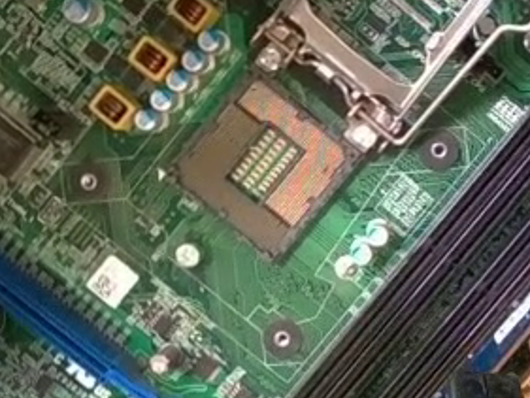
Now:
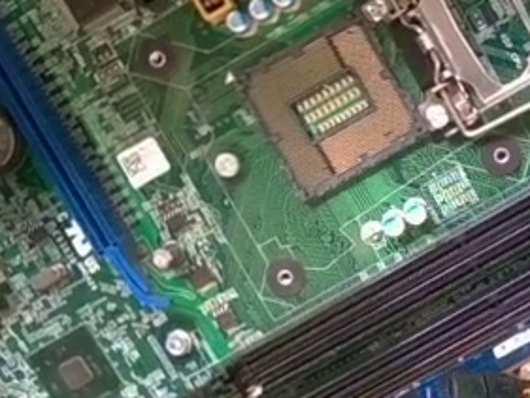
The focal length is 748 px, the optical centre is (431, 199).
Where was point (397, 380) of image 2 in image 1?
[420, 396]
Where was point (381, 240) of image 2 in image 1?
[357, 271]
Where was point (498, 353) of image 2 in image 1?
[499, 339]
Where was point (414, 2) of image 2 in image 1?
[301, 40]
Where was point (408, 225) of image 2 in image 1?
[375, 248]
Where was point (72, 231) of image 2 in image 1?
[72, 368]
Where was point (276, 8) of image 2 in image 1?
[177, 94]
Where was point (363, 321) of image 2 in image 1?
[368, 353]
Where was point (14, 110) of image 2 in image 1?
out of view
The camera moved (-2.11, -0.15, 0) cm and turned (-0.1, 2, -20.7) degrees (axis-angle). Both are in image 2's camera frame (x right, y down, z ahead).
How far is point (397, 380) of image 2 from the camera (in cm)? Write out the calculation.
Same point in image 1: (420, 396)
Lens distortion: small
Without the rotation = (420, 396) rotated by (0.1, -2, 20.7) degrees = (326, 374)
Shift in x = 326 - 397 = -71 px
Pixels from centre = 326 - 431 = -105 px
Depth = (focal length * move right - pixels from centre * move ahead) / shift = (748 * (-2.11) - (-105) * 0) / (-71) = (-1578.28 - 0) / (-71) = -1578.28 / (-71) = 22.2 cm
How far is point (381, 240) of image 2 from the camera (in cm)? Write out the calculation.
Same point in image 1: (357, 271)
Lens distortion: small
Without the rotation = (357, 271) rotated by (0.1, -2, 20.7) degrees = (311, 234)
Shift in x = 311 - 381 = -70 px
Pixels from centre = 311 - 431 = -120 px
Depth = (focal length * move right - pixels from centre * move ahead) / shift = (748 * (-2.11) - (-120) * 0) / (-70) = (-1578.28 - 0) / (-70) = -1578.28 / (-70) = 22.5 cm
